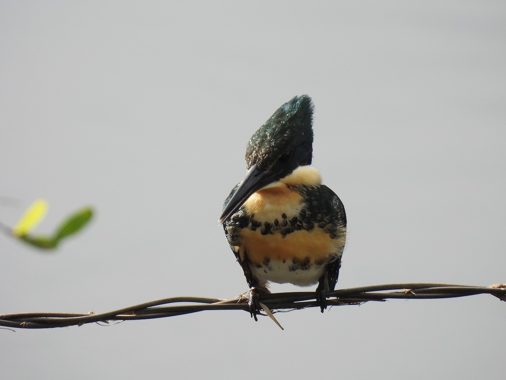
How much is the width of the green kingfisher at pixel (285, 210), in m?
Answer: ~0.06 metres.
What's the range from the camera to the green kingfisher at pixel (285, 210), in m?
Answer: ~0.41 metres.
